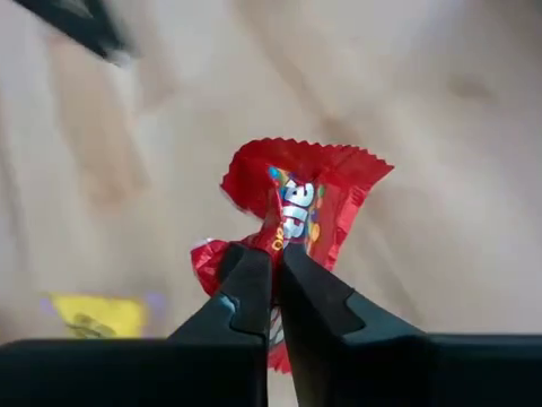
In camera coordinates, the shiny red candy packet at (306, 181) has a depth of 11.9 centimeters.
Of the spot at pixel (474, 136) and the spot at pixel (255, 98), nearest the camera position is the spot at pixel (474, 136).
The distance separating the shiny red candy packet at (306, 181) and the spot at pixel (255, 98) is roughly 10.7 centimeters.
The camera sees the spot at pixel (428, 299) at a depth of 16.3 centimeters.
